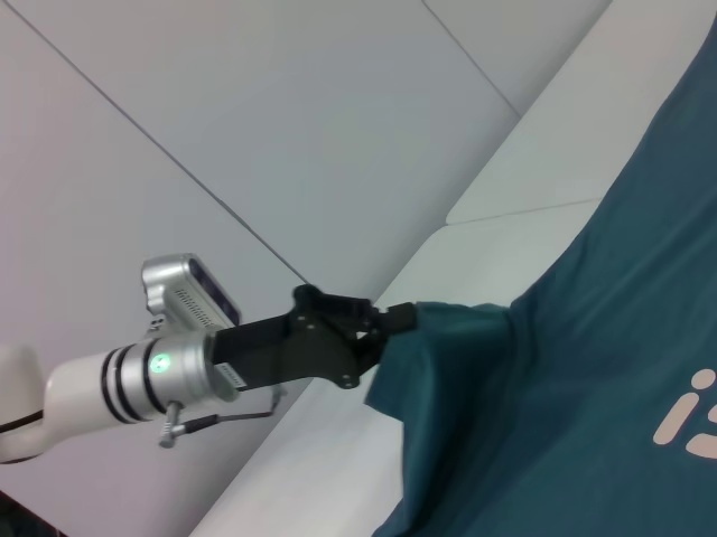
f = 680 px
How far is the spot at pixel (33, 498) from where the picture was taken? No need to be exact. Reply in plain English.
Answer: Approximately 76 cm.
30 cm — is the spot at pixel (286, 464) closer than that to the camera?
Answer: Nope.
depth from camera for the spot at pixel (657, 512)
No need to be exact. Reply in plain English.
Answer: Approximately 34 cm.
